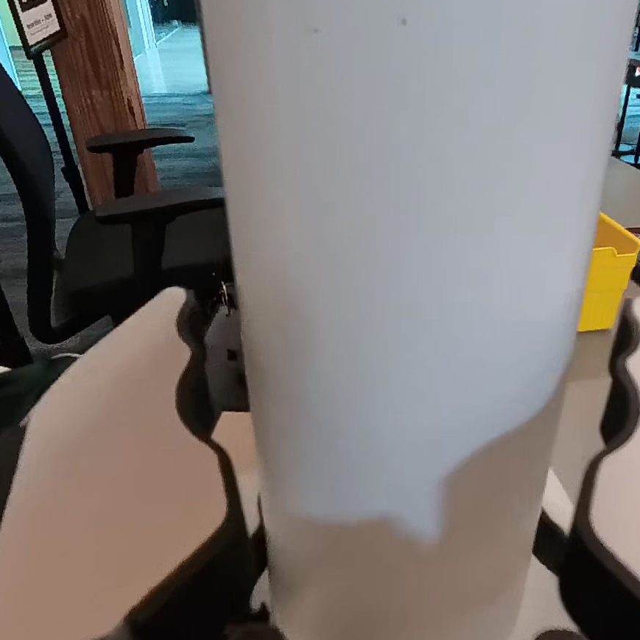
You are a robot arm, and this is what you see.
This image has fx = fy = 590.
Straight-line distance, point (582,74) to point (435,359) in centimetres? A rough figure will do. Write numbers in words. five centimetres
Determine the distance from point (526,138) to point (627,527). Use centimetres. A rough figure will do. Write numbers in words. five centimetres
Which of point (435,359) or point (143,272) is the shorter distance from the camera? point (435,359)
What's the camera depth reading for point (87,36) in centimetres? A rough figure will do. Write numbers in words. one hundred seventy-one centimetres
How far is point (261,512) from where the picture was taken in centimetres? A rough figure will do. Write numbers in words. fifteen centimetres
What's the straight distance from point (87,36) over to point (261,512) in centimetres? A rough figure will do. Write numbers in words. one hundred eighty-six centimetres
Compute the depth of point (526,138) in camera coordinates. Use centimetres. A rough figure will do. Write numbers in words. eight centimetres
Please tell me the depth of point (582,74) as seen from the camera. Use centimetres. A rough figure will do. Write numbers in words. eight centimetres
